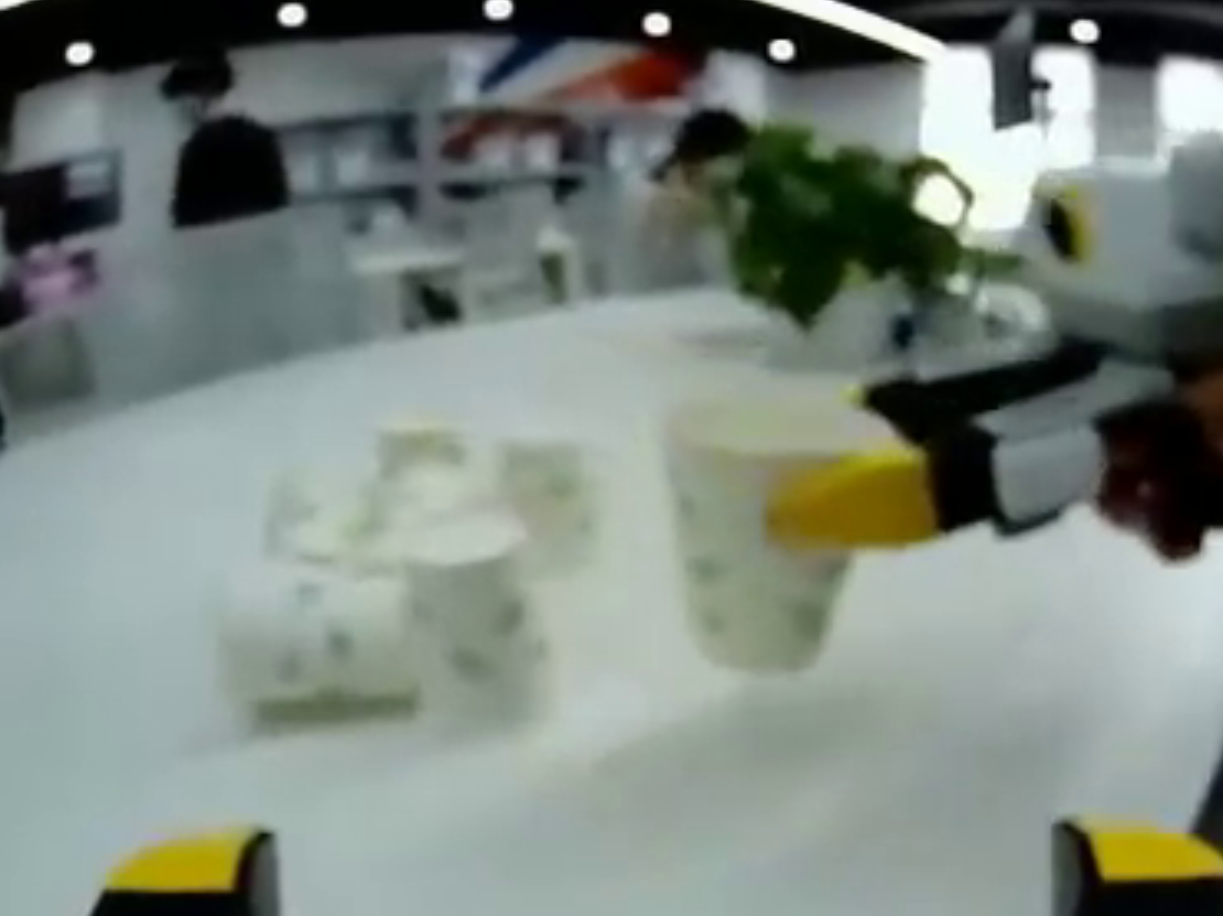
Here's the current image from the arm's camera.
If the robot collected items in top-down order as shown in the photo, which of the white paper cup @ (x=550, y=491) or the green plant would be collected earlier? the green plant
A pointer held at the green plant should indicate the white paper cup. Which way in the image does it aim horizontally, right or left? left
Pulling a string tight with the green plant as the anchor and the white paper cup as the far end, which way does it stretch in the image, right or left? left
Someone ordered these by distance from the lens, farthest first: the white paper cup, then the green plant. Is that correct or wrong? wrong
